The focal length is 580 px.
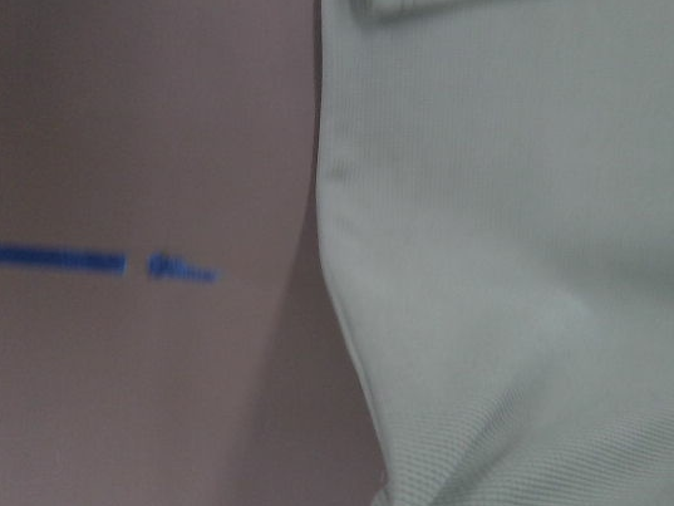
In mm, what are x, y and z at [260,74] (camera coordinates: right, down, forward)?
(-40, -93, 305)

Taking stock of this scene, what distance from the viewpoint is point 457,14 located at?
298mm

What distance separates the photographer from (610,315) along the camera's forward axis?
298 mm

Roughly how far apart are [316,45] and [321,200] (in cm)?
8.0

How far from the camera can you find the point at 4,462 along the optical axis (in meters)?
0.309

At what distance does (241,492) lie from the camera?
31.3 centimetres

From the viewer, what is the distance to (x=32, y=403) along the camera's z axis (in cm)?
30.7

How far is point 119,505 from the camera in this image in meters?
0.312

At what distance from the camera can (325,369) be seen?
312 millimetres

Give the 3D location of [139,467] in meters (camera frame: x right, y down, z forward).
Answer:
(-0.104, 0.113, 0.311)

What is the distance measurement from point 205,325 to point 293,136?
10.9 centimetres

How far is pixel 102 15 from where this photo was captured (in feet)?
0.984

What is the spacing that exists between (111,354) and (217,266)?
0.071 metres

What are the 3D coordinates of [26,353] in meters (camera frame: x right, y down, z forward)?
(-0.160, 0.052, 0.305)

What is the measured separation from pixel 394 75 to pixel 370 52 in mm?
17

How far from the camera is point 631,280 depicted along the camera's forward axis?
308 mm

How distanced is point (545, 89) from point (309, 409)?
210 millimetres

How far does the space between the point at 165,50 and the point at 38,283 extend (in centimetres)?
13.6
